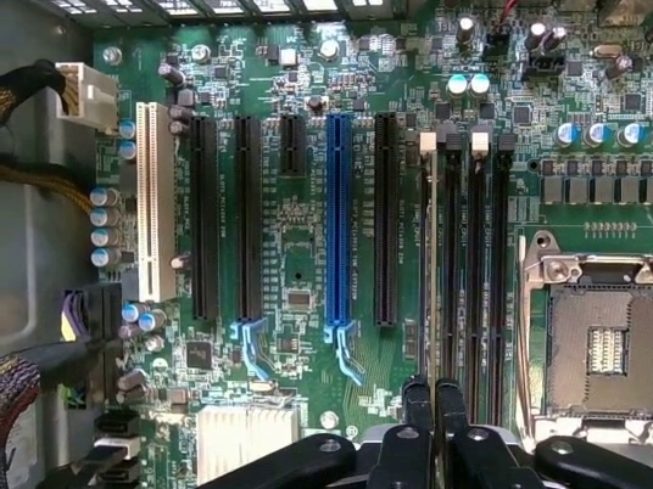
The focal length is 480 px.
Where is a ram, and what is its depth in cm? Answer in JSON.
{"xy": [425, 259], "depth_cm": 20.9}
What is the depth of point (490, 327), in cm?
20.8
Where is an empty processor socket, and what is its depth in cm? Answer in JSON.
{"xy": [606, 346], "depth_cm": 20.5}
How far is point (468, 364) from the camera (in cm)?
20.9
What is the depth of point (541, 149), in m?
0.204
